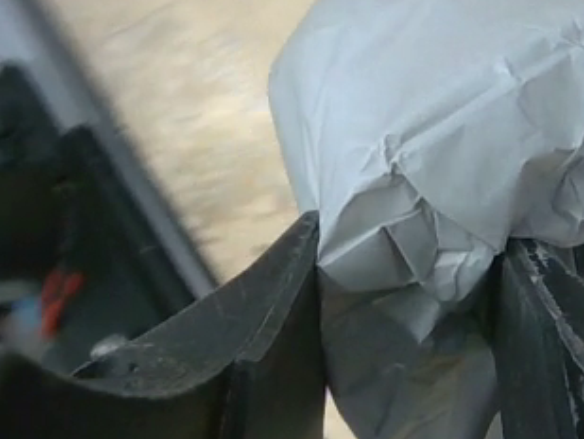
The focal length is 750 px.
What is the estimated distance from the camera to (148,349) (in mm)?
86

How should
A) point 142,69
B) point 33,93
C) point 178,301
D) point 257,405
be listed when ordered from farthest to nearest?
point 33,93 > point 142,69 > point 178,301 > point 257,405

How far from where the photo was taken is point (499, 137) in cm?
10.7

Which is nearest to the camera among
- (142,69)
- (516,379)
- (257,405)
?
(257,405)

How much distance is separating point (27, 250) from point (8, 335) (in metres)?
0.086

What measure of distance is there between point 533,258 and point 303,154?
4.6cm

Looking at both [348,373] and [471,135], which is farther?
[348,373]

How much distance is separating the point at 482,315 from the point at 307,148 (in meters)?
0.042

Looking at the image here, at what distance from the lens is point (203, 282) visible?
38.4 cm

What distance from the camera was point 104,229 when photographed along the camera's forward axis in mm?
410

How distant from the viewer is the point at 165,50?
1.308 feet

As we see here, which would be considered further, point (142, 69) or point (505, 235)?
point (142, 69)

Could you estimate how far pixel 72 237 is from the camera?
0.420 metres

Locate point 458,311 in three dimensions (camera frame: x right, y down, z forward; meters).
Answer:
(0.028, 0.015, 0.123)

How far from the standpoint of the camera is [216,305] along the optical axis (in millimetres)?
100

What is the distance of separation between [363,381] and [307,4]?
0.818ft

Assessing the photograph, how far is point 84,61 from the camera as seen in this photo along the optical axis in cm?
43.8

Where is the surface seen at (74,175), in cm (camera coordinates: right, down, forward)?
(-11.5, -2.5, 42.4)

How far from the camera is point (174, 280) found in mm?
388

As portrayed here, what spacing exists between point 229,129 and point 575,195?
27.3 centimetres

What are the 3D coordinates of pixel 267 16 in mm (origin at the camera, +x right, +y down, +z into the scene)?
(-12, -98, 357)

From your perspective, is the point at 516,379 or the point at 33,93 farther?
the point at 33,93
